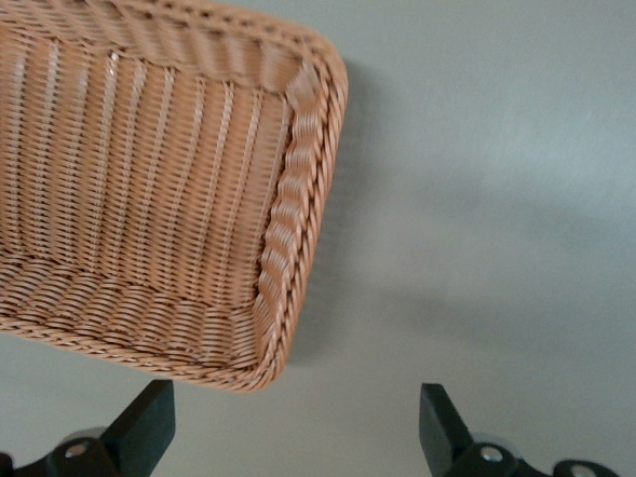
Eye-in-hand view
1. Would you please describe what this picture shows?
A brown woven basket, partly out of frame, sits on a plain grey surface, with two black gripper fingers visible at the bottom edge.
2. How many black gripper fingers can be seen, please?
Two
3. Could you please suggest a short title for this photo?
Woven basket on a grey surface
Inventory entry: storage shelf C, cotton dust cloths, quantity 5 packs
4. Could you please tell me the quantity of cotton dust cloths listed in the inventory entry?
5 packs
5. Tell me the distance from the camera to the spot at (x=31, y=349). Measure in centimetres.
37.1 centimetres.
